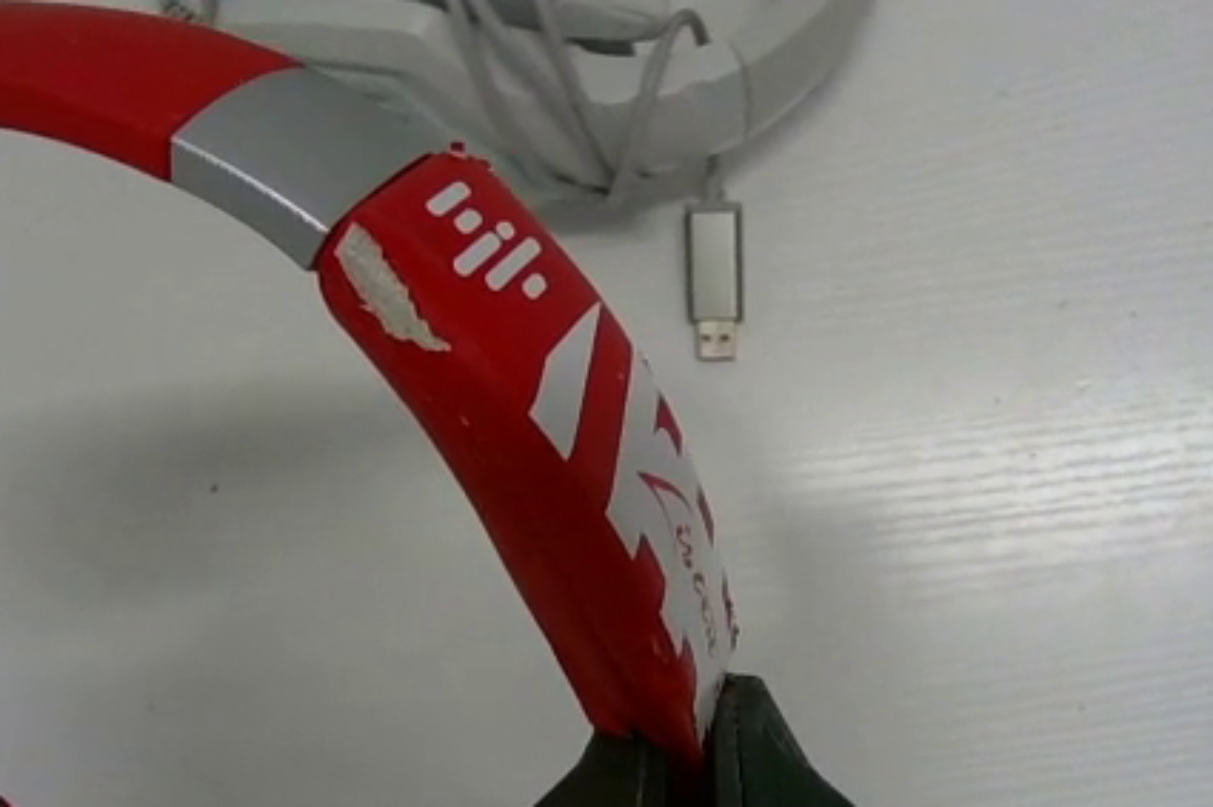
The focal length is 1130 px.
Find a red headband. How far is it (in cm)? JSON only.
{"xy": [546, 394], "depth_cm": 10.1}
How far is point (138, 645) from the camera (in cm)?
37.2
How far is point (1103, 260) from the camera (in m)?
0.339
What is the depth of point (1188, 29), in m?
0.337
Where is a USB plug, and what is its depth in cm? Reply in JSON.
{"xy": [714, 275], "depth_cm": 34.4}
